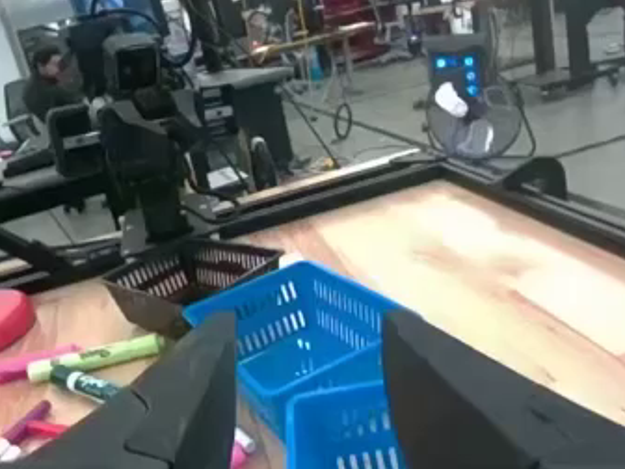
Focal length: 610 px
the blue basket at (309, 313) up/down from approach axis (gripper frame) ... 182 mm down
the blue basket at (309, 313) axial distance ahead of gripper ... 340 mm
